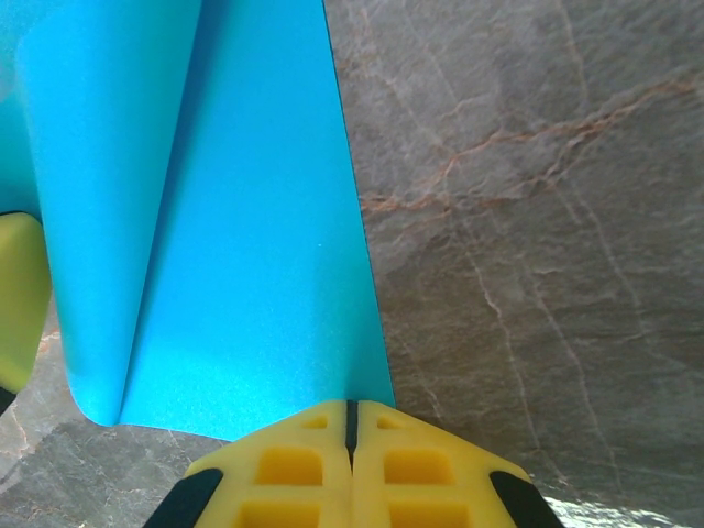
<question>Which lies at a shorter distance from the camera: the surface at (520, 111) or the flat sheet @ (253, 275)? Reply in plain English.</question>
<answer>The surface at (520, 111) is nearer the lens.</answer>
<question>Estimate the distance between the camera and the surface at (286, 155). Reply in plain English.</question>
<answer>That's 78 mm.</answer>
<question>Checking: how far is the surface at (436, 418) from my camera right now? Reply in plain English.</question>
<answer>Close to 84 mm.</answer>
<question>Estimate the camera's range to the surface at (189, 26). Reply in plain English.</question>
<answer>It's 72 mm away.</answer>
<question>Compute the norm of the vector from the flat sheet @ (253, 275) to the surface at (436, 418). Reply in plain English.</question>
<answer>Around 47 mm.</answer>
